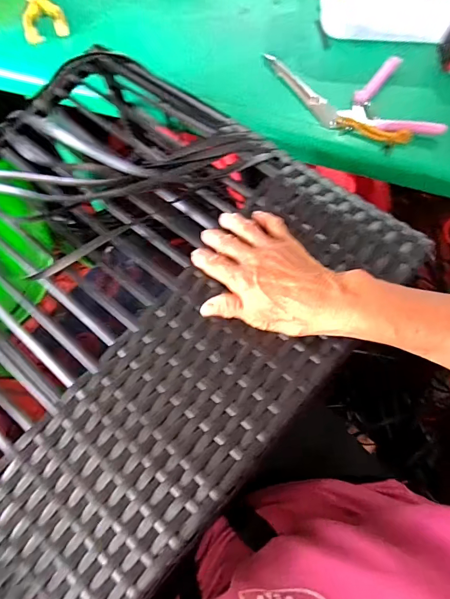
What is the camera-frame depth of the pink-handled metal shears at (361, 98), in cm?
52.8
